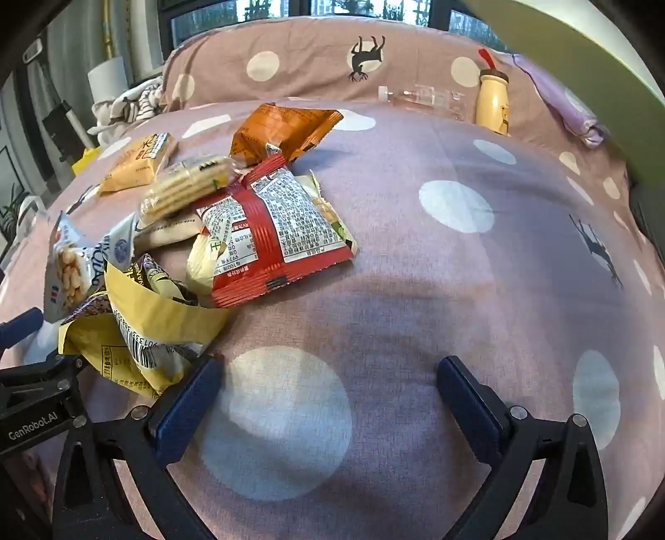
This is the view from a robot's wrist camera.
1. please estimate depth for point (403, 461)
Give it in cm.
Roughly 7.9cm from the viewpoint.
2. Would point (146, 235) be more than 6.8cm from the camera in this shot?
Yes
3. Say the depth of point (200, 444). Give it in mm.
It's about 80mm away.
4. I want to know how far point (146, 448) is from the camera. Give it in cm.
It's roughly 4.5cm from the lens.
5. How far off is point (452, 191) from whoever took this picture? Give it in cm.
It's 18.6cm away.
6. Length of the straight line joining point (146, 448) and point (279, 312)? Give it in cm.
Close to 8.4cm.
